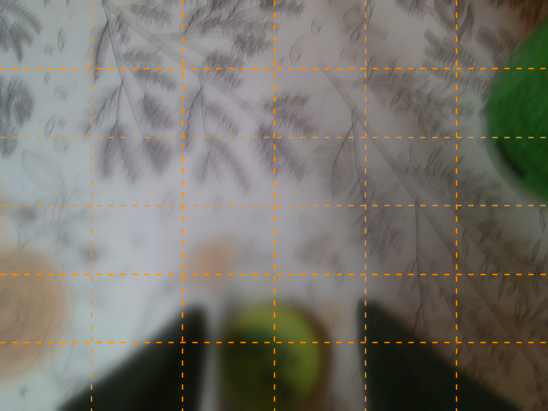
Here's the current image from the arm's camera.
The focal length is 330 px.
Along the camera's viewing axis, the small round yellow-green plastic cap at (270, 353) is 3.8 inches out.
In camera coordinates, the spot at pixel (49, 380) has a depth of 4.0 inches.
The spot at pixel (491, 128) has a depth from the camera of 4.4 inches.
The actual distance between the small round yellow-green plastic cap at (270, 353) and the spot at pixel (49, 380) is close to 2.7 inches.
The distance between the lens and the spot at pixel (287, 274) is 4.3 inches.
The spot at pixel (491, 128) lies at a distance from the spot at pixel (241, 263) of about 3.8 inches.
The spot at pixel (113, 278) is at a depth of 4.3 inches.
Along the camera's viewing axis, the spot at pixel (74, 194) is 4.6 inches out.
